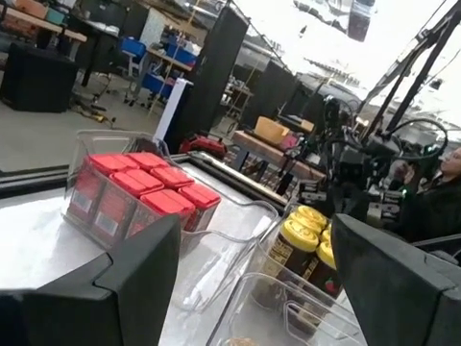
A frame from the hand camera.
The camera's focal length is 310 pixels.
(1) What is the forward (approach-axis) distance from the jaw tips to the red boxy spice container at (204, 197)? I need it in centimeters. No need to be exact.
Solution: 29
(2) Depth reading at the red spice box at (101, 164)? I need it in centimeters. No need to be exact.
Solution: 38
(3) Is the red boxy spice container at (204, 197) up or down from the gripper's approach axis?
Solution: down
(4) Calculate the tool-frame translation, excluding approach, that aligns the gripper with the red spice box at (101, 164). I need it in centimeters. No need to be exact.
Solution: left 17; down 6
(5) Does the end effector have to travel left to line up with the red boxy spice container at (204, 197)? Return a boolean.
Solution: True
